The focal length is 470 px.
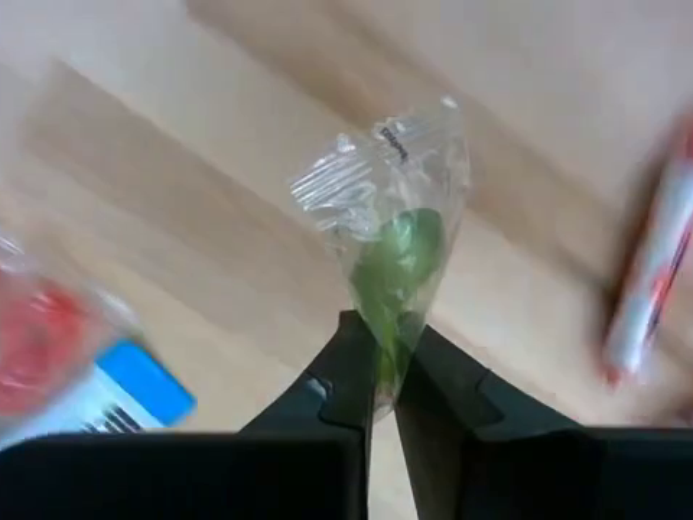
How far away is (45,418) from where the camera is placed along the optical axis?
0.508 ft

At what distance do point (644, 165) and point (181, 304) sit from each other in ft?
0.476

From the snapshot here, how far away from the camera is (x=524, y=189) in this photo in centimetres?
13.7

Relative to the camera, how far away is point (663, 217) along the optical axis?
13.5 centimetres

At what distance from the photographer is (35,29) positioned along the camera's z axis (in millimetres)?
121

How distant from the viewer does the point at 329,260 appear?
14.4 centimetres

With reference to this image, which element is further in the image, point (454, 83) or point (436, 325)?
point (436, 325)

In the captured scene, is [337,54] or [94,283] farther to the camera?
[94,283]

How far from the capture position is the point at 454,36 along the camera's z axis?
12.2 cm

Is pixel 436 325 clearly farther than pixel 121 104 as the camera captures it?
Yes

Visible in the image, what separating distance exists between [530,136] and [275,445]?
0.401ft

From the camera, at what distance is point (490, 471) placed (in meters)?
0.055

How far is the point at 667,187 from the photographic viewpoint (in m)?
0.135

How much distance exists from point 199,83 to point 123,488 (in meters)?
0.114

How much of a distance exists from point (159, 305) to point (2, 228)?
0.051 meters

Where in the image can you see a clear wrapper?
(402, 267)

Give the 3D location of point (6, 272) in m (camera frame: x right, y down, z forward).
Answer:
(-0.105, 0.004, 0.144)

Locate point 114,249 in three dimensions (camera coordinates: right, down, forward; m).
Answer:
(-0.071, -0.003, 0.143)
